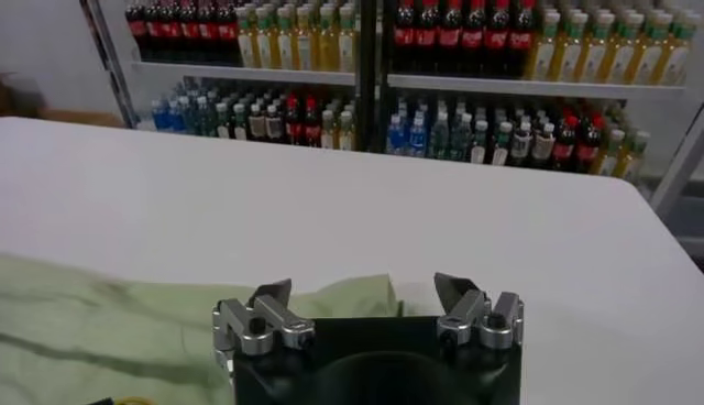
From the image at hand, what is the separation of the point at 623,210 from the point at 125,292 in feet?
1.957

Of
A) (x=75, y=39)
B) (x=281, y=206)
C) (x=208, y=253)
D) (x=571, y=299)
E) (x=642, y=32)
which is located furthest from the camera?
(x=75, y=39)

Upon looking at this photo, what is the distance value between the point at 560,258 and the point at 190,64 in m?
1.379

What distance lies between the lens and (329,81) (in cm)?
126.4

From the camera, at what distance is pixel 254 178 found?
0.535m

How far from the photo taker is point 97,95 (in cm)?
221.3

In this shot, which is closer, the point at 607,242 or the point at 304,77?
the point at 607,242

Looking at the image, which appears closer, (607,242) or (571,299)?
(571,299)

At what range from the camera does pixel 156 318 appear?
0.340 metres

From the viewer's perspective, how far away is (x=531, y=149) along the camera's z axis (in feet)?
4.122

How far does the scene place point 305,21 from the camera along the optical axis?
120.9cm

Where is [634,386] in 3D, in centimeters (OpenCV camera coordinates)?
(22.1, 14.3, 28.8)

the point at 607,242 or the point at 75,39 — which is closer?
the point at 607,242

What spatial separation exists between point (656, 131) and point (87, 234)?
1779 millimetres

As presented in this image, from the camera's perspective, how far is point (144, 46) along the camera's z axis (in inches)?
53.64

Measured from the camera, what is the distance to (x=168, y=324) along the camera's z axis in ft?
1.097

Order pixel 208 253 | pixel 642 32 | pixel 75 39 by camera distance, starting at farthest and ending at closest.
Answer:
pixel 75 39 → pixel 642 32 → pixel 208 253

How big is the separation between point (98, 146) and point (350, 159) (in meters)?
0.433

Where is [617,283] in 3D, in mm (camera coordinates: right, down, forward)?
(271, 79, 374)

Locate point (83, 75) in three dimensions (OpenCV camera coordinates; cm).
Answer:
(-162.9, -78.3, 215.5)

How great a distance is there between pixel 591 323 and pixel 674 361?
0.063 meters

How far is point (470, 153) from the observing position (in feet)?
4.290

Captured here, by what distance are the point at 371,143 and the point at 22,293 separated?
3.598 ft
